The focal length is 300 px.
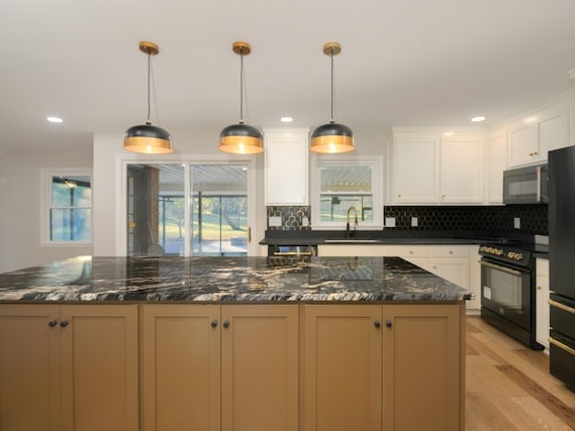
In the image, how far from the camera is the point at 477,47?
2.10 metres

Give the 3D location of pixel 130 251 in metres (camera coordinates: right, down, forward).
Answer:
(-2.26, 0.53, 4.43)

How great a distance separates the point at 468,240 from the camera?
12.3 feet

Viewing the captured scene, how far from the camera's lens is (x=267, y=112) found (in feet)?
11.2

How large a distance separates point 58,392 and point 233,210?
121 inches

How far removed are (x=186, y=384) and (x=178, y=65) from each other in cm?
223

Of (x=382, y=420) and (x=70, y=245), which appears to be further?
(x=70, y=245)

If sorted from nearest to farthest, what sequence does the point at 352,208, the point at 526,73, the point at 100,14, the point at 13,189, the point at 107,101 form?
1. the point at 100,14
2. the point at 526,73
3. the point at 107,101
4. the point at 352,208
5. the point at 13,189

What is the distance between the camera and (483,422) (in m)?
1.88

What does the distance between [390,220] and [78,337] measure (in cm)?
372

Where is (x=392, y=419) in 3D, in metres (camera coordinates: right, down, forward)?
(0.51, 0.99, 1.44)

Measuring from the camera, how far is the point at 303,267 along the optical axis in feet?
6.62

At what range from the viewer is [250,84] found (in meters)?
2.70

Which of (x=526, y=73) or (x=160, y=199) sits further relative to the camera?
(x=160, y=199)

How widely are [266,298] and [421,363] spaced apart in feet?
2.71

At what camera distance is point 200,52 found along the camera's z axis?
86.5 inches

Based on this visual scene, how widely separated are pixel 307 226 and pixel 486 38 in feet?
9.26

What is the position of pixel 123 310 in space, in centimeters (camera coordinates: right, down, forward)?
(-80, 47, 150)

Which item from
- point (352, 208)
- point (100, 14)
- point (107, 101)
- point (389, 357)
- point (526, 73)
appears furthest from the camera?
point (352, 208)

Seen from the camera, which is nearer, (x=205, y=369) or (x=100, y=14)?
(x=205, y=369)

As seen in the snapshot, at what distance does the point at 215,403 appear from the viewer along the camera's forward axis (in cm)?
148

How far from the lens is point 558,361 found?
2.23m

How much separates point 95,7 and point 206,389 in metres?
2.18
